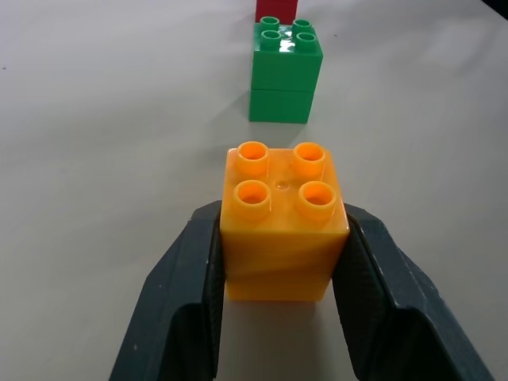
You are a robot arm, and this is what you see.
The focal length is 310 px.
Operator: What's the distance to the green cube near (286, 71) from the camera position? In millimeters, please. A rough figure will do. Reply in plain English.
Robot: The camera is 146 mm from the green cube near (286, 71).
Operator: 46 mm wide hole, the green cube near (286, 71) pass or not
Write 1 for yes and 0 for no.
Robot: 1
Operator: Camera-to-orange-yellow cube near (283, 223) range? In millimeters, please. A rough figure will do. Reply in plain English.
Robot: Approximately 75 mm.
Operator: Quick check: how far is the orange-yellow cube near (283, 223) from the green cube near (286, 71)? In millimeters, please. A rough figure will do. Reply in plain English.
Robot: 96 mm
